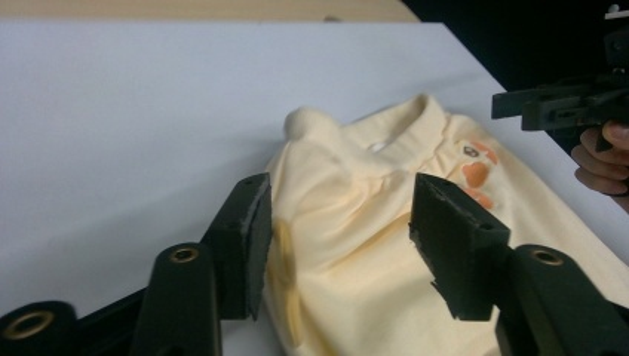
**How far away from the viewer does the collar at column 416, row 117 sit in m?**
It's roughly 0.28 meters from the lens.

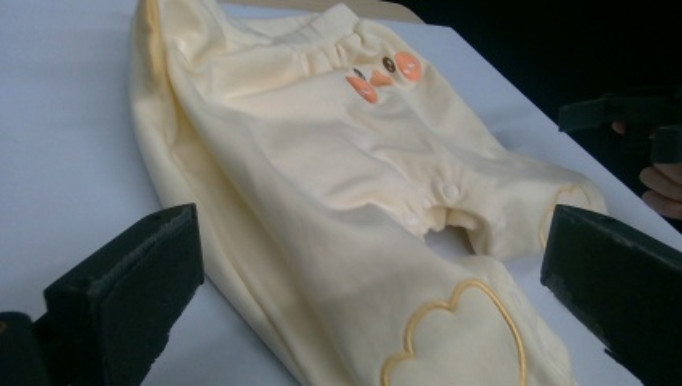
**How far away from the viewer does the cloth at column 338, row 200 sit in m?**
It's roughly 0.19 meters from the lens.

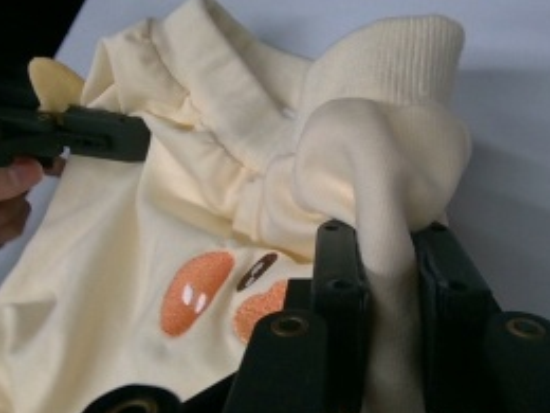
**How far away from the viewer does point column 68, row 388 sit in m?**
It's roughly 0.22 meters from the lens.

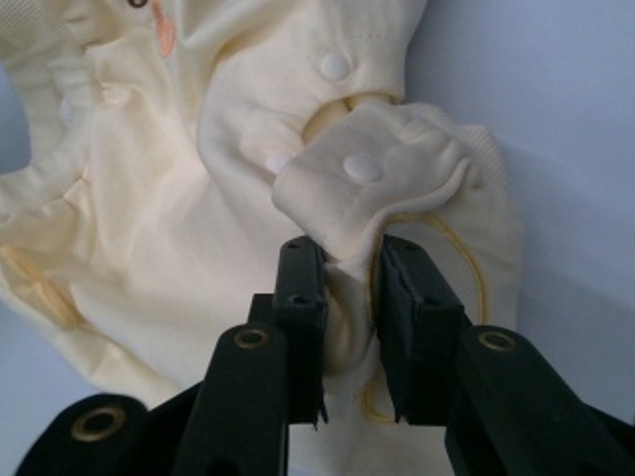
**How far away from the viewer does the garment at column 141, row 199 sit in m?**
It's roughly 0.22 meters from the lens.

